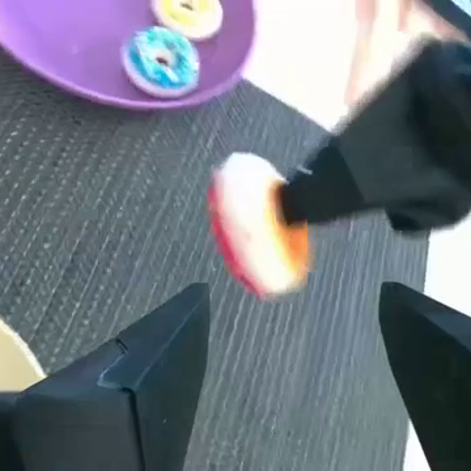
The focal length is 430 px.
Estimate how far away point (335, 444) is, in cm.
28.6
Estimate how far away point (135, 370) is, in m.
0.062
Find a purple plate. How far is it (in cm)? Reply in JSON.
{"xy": [63, 37], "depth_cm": 26.6}
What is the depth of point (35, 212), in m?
0.236
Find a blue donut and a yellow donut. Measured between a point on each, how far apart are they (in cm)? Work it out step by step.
Blue donut: pixel (158, 54), depth ≈ 27.3 cm
Yellow donut: pixel (194, 21), depth ≈ 30.1 cm
Gap in the image plane ≈ 4.0 cm
Depth gap = 30.1 − 27.3 = 2.8 cm
Distance = √(gap in the image plane² + depth gap²) = √(4.0² + 2.8²) = 4.9 cm
